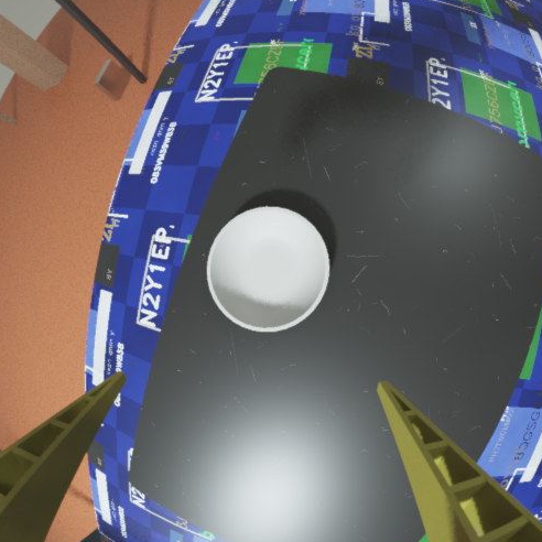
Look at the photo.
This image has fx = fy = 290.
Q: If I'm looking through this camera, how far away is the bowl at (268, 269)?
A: 25.0 cm
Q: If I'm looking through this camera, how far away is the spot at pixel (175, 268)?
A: 27.6 cm
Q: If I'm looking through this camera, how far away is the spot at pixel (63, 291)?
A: 133.8 cm
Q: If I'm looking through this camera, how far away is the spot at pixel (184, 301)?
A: 27.0 cm
